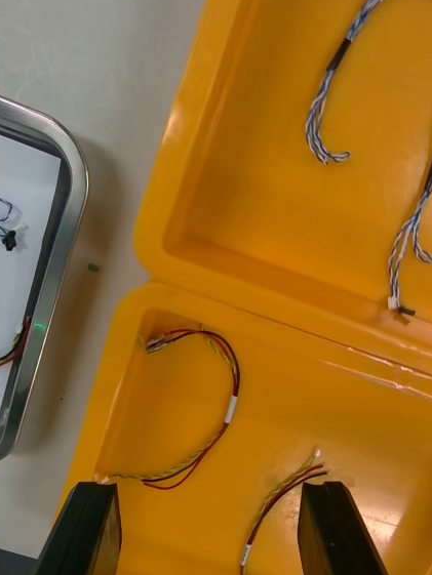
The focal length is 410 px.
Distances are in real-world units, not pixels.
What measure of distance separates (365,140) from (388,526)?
1.034 feet

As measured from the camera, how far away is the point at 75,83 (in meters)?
0.26

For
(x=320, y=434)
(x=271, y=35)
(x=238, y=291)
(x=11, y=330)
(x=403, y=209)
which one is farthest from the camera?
(x=320, y=434)

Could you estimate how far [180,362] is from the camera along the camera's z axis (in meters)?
0.30

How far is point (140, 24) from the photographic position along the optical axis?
250 millimetres

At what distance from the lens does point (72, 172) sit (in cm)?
23.8

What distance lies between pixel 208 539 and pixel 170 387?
15.1cm

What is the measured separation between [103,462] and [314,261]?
21.8 centimetres

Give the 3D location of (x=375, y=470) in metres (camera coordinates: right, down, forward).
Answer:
(0.131, 0.151, 0.328)

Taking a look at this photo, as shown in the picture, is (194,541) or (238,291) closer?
(238,291)

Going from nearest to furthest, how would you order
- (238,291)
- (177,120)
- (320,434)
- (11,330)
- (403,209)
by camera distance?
(177,120)
(238,291)
(403,209)
(11,330)
(320,434)

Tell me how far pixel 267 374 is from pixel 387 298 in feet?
0.34

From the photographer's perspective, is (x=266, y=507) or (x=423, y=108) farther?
(x=266, y=507)

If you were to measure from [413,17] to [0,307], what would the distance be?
0.33m

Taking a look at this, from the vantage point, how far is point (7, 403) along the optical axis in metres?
0.31

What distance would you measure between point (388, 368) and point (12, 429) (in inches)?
10.19

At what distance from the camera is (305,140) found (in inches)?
10.38

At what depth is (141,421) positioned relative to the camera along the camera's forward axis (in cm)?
31.7

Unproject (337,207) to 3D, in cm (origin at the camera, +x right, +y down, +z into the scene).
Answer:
(8.1, -5.4, 27.4)

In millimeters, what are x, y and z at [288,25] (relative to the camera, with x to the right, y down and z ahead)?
(44, -159, 247)

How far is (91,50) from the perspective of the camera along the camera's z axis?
0.25 m

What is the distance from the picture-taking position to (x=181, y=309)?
22.6 cm

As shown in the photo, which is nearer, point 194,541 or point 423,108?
point 423,108
